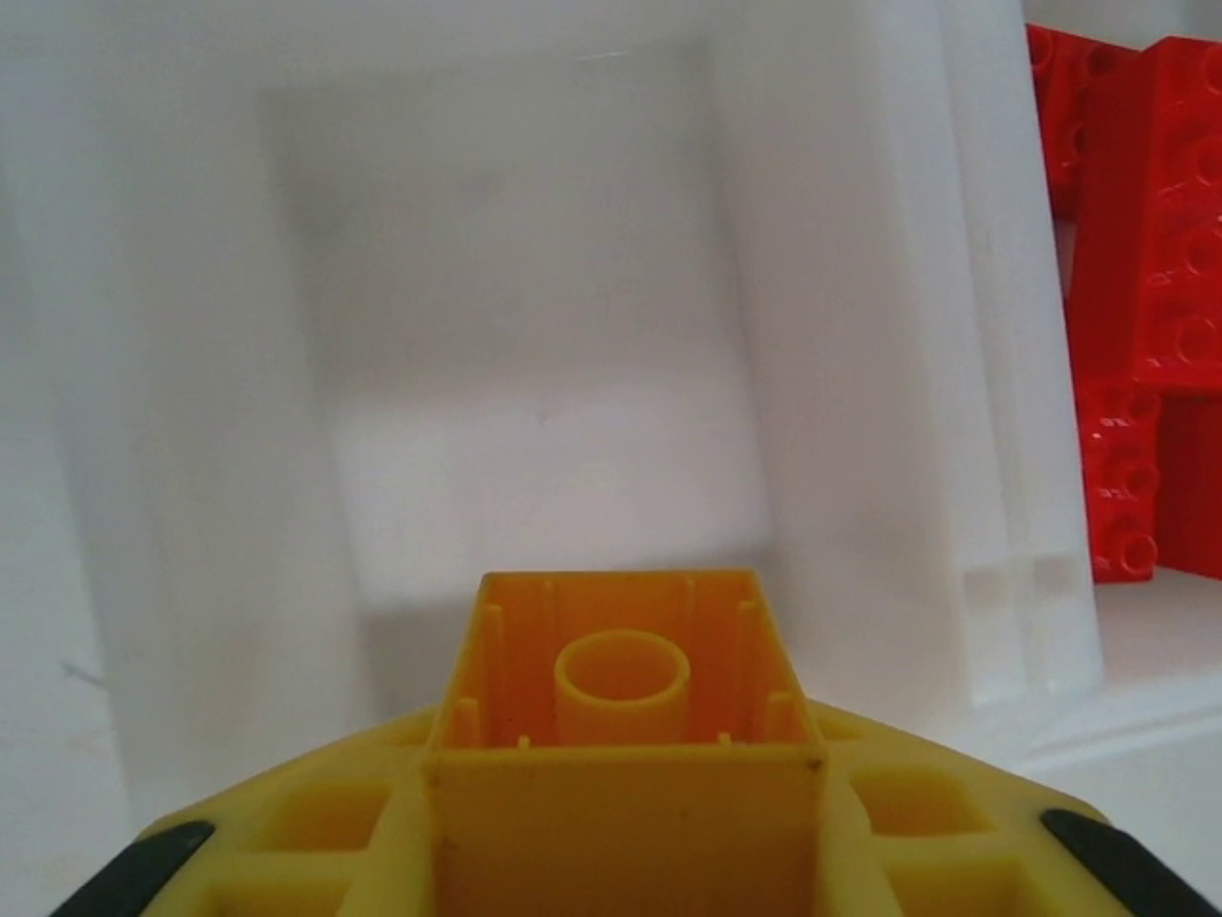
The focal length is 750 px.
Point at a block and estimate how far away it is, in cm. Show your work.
Location: (1142, 310)
Edge pixels: (1144, 52), (1144, 384)
Apparent size = 384 − 52 = 332 px
Real size ≈ 6.9 cm
Depth = focal length × real size ÷ apparent size = 750 × 6.9 ÷ 332 = 15.6 cm
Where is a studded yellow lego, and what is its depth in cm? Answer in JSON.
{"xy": [722, 768], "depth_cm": 6.6}
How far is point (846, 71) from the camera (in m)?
0.112
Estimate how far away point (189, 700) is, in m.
0.171
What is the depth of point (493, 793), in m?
0.066
